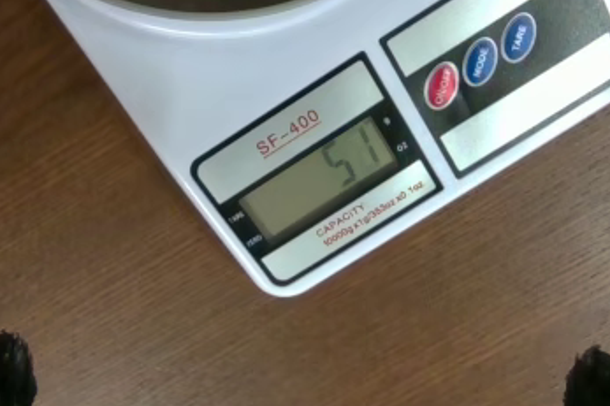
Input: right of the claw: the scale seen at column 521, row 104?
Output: yes
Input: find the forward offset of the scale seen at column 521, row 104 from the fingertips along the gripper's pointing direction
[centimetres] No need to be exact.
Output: 11 centimetres.
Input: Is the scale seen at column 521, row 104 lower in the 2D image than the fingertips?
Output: No.
